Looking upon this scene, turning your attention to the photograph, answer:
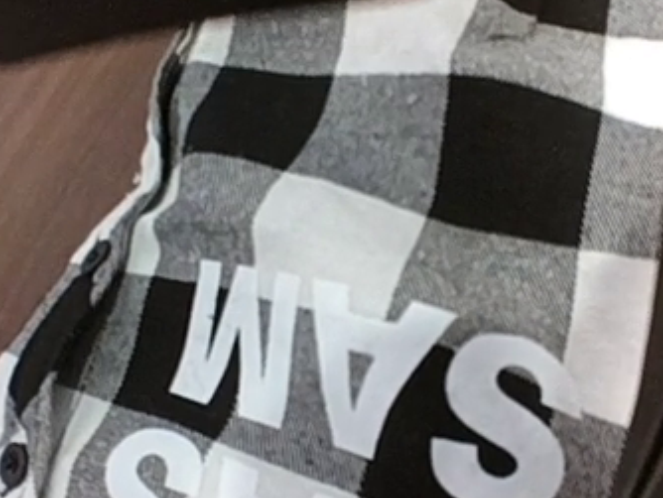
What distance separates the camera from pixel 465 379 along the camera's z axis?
5.41 inches

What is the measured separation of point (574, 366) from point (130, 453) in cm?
10.7

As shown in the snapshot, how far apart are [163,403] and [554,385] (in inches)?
3.69

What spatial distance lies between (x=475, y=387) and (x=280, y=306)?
0.051 meters

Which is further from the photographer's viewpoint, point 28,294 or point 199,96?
point 28,294

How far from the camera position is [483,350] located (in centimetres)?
14.0

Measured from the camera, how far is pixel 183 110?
20.0 centimetres

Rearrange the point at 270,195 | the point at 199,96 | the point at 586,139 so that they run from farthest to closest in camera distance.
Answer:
1. the point at 199,96
2. the point at 270,195
3. the point at 586,139

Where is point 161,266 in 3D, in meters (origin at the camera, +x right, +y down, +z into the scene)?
(-0.047, 0.005, 0.180)

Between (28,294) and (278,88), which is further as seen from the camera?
(28,294)

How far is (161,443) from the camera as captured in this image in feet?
0.508

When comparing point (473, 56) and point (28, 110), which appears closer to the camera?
point (473, 56)

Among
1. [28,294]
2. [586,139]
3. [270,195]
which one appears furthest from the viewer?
[28,294]

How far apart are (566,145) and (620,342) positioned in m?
0.050

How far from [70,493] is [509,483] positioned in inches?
4.30

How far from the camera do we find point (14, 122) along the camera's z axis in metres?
0.272

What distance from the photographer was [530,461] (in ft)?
0.405

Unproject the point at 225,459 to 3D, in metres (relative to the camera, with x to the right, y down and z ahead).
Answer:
(-0.025, 0.048, 0.148)

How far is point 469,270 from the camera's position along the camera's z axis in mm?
149

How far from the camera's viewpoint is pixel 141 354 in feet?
0.559

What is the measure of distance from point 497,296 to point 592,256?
0.076ft

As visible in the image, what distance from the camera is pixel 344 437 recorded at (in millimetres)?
141

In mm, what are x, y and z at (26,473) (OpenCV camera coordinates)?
(-84, 59, 163)
